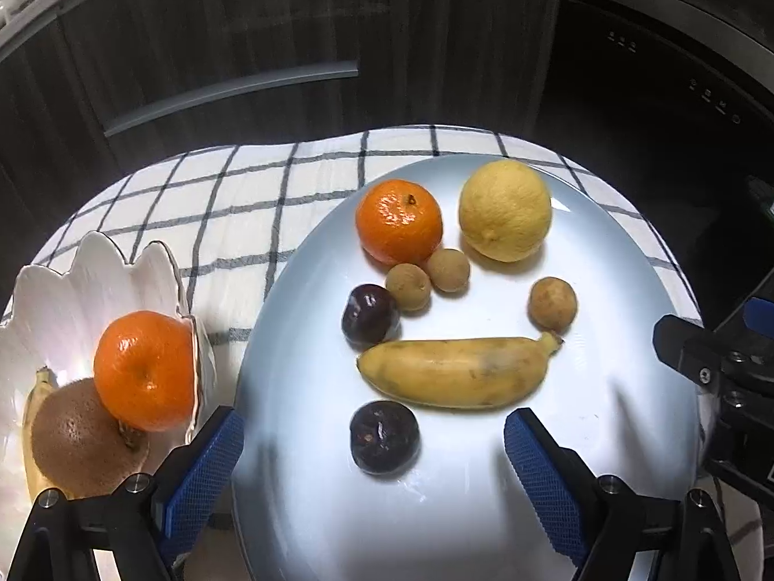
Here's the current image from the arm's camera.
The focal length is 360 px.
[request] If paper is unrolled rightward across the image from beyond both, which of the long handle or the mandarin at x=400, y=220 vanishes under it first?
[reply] the long handle
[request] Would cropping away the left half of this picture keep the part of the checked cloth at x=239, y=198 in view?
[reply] no
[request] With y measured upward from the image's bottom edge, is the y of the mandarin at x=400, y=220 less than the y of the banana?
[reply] no
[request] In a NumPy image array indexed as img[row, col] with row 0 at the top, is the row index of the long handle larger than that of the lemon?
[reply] no
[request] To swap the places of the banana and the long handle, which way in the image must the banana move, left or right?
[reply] left
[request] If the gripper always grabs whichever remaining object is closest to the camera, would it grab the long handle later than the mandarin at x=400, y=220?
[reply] yes
